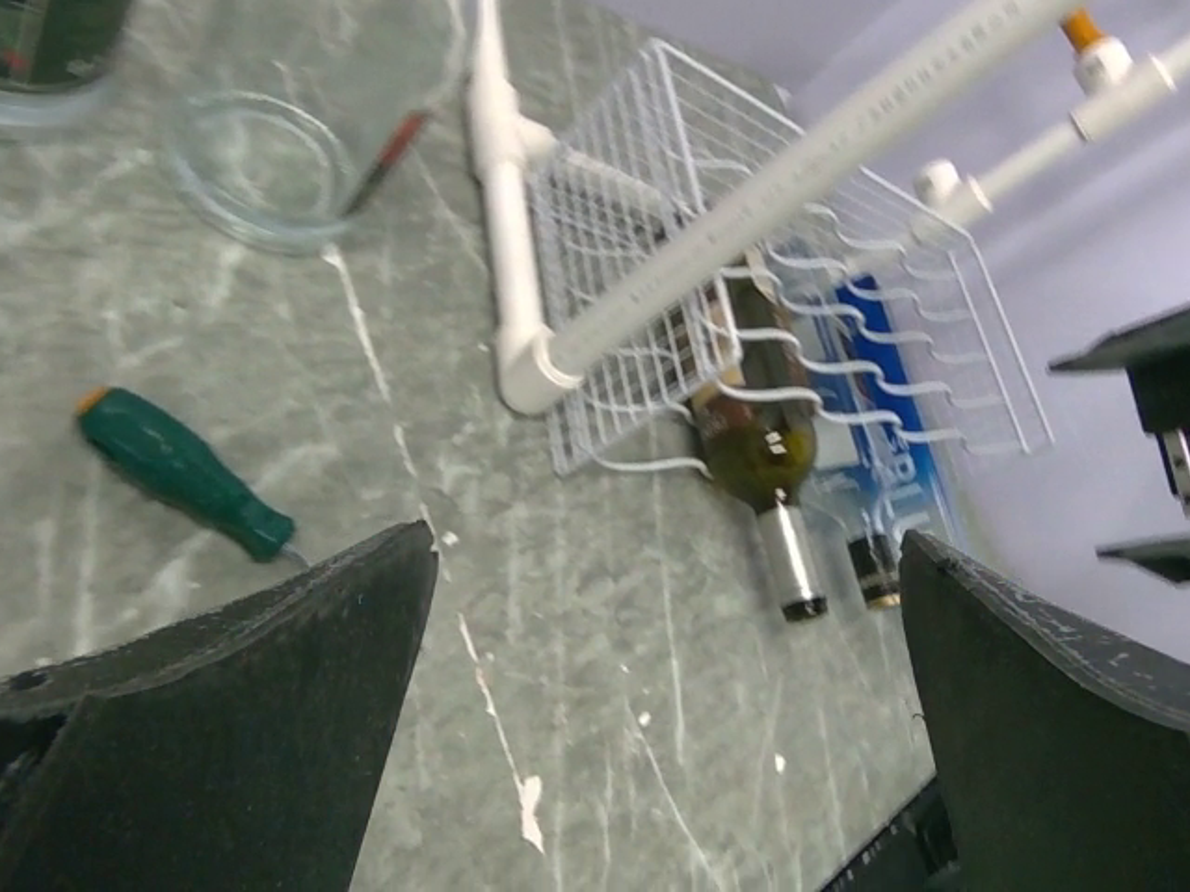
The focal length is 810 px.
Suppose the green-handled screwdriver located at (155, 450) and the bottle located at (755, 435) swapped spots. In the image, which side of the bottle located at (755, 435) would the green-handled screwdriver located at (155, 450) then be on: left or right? right
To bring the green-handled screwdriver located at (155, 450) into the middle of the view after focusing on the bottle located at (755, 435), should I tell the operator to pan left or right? left
